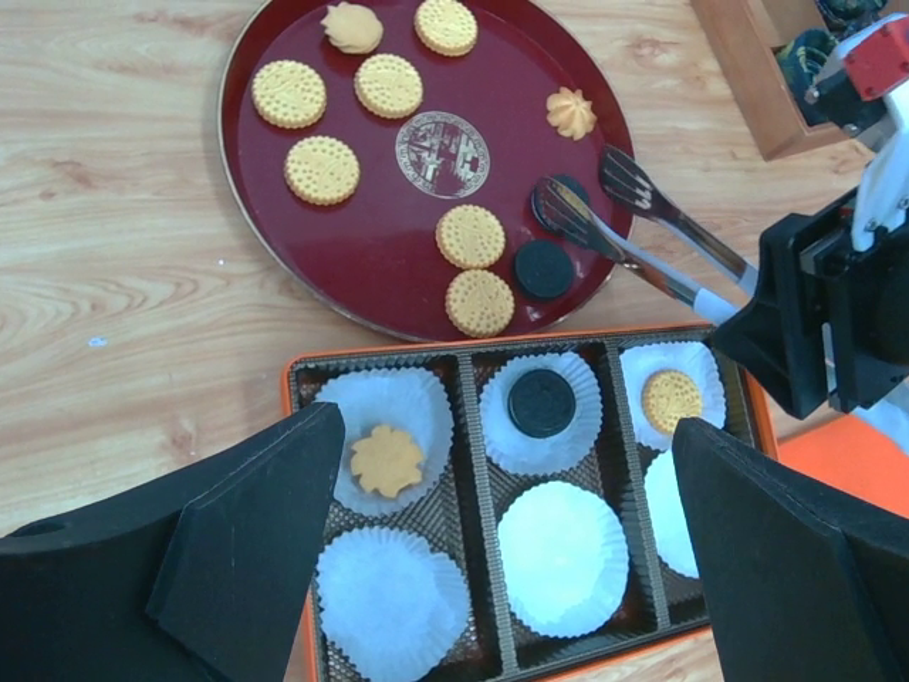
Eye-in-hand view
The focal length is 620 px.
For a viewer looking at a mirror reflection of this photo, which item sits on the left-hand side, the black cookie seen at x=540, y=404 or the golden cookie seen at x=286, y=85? the black cookie
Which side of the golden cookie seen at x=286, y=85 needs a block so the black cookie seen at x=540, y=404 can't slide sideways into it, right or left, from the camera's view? right
